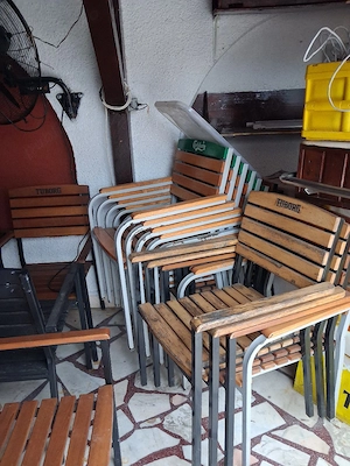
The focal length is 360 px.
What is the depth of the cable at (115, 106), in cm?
210.0
